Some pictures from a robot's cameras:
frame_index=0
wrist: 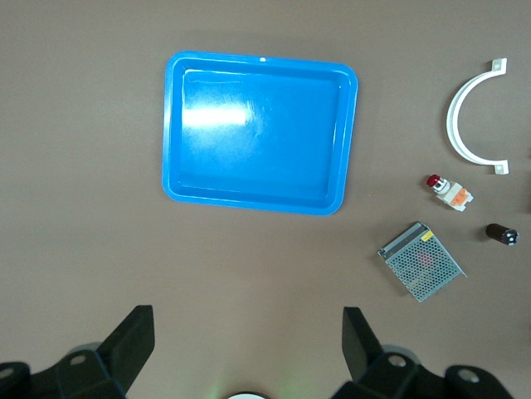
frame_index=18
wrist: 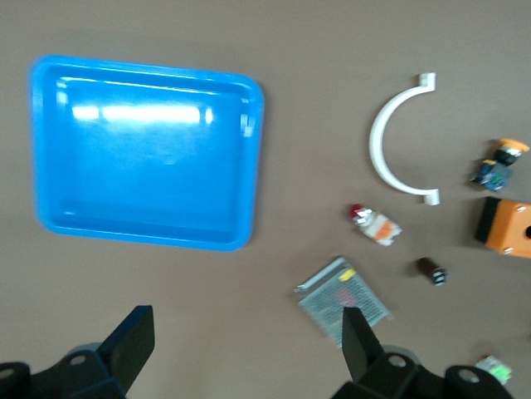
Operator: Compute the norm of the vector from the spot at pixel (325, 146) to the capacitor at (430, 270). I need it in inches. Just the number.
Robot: 10.1
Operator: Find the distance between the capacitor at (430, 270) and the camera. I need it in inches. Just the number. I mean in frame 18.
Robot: 19.7
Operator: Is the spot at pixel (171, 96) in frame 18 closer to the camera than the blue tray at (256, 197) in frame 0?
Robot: yes
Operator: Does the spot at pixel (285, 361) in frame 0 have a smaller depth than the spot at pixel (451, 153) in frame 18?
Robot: no
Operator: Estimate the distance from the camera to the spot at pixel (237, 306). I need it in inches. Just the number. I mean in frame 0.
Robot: 26.0
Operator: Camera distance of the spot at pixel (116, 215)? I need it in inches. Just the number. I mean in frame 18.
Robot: 20.6
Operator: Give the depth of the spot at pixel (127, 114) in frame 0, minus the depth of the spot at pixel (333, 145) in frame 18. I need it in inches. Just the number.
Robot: 3.8
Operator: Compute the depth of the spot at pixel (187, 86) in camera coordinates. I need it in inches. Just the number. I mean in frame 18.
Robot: 18.8
